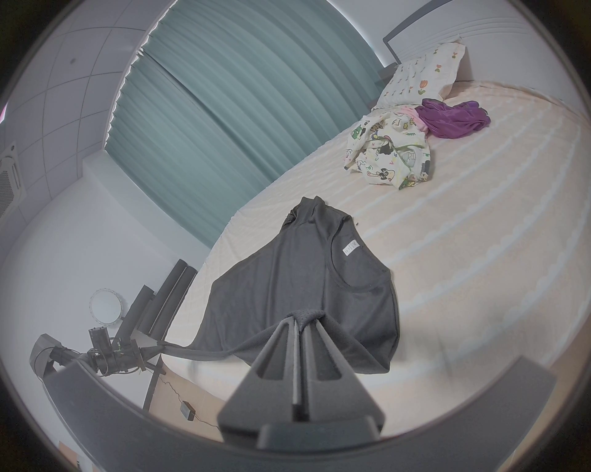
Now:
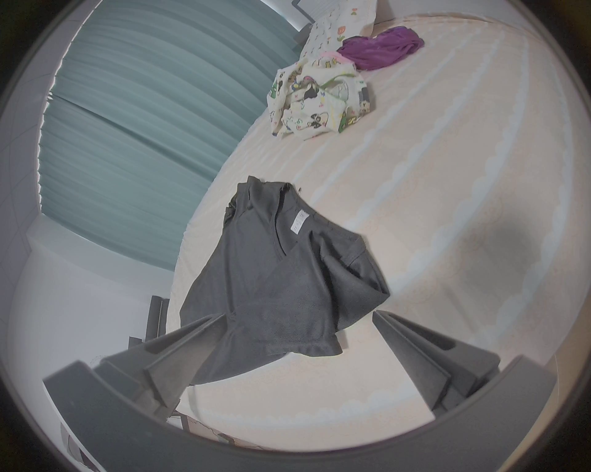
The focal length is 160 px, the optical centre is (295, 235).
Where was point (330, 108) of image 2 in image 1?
[397, 169]
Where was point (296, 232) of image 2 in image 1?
[346, 254]
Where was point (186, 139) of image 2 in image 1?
[259, 137]
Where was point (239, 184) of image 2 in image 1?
[304, 198]
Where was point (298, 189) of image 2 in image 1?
[356, 223]
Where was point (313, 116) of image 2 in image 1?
[383, 169]
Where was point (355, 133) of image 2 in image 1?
[410, 195]
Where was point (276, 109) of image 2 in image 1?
[354, 149]
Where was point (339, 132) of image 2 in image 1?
[399, 189]
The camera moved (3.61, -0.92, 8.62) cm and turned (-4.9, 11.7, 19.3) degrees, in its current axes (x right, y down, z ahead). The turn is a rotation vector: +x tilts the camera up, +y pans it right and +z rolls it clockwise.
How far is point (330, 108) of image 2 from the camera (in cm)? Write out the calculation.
In image 1: (397, 169)
Lens distortion: too large to triangulate
Estimated depth ≈ 21.9 cm
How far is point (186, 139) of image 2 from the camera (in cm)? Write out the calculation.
In image 1: (259, 137)
Lens distortion: too large to triangulate
Estimated depth ≈ 113.3 cm
